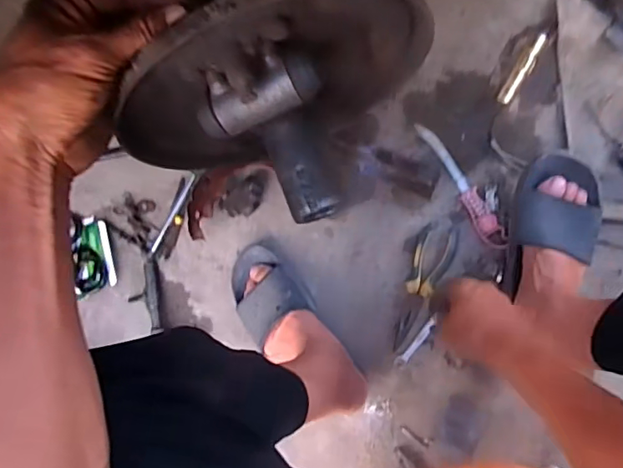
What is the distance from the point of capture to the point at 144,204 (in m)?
0.843

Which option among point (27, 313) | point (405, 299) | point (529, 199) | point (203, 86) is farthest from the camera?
point (405, 299)

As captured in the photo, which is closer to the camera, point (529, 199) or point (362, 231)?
point (529, 199)

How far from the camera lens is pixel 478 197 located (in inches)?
29.53

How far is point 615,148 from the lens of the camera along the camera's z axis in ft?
2.313

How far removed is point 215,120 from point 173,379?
0.727ft

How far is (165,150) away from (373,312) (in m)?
0.464

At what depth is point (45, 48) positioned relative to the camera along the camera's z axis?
0.907 feet

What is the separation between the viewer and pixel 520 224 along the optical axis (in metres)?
0.693

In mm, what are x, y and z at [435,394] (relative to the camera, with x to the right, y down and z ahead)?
(181, 233, 764)

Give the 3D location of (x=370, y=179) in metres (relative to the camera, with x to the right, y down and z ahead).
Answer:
(0.088, -0.082, 0.784)

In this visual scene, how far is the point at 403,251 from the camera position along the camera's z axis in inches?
30.44

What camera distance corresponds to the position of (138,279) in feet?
2.813

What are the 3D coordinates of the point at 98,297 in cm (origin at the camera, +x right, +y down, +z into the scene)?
(-34.4, 10.3, 84.8)

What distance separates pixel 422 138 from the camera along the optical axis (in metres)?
0.754

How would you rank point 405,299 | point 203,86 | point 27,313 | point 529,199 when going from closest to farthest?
point 27,313, point 203,86, point 529,199, point 405,299

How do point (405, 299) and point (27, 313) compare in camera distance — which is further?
point (405, 299)

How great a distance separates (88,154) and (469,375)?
1.996 feet

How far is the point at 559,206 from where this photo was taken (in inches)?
26.78

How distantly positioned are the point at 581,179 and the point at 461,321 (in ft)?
0.934

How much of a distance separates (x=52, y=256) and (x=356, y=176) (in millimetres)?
546

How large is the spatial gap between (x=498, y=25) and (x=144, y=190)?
0.607 meters

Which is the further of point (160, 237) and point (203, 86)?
point (160, 237)
